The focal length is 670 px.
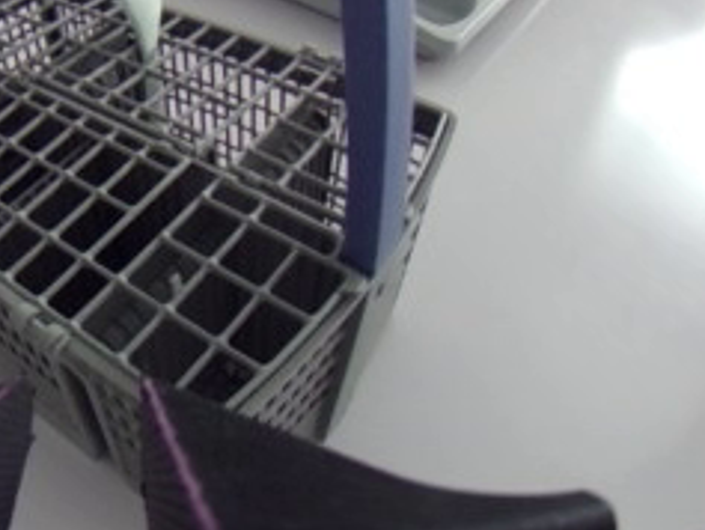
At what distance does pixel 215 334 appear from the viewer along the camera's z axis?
18.9 centimetres

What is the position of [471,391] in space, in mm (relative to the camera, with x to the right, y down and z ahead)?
(58, 58, 309)

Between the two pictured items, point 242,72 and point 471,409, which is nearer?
point 242,72

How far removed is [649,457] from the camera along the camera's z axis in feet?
0.979

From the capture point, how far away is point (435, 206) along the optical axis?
379mm

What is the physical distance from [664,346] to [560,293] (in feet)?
0.224

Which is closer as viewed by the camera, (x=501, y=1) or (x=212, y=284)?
(x=212, y=284)

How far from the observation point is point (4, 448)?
0.085 m

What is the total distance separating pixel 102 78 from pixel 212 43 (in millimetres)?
51

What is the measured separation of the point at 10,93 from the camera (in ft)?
0.723

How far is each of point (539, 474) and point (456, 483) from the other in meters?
0.041

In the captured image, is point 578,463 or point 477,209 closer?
point 578,463

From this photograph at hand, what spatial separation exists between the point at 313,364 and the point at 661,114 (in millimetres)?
397

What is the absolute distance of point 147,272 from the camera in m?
0.183

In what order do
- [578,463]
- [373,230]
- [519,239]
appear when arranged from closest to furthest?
[373,230]
[578,463]
[519,239]

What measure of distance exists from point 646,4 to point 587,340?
413 millimetres

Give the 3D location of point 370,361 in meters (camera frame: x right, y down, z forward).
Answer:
(0.009, 0.044, 0.311)

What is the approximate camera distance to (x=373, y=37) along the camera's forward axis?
13.7 centimetres

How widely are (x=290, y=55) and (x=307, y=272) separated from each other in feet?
0.345

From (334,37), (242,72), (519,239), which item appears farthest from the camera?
(334,37)

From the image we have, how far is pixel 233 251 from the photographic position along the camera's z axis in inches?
7.46

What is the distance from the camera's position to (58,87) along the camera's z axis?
8.82 inches

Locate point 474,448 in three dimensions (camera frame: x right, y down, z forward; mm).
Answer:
(58, 80, 292)
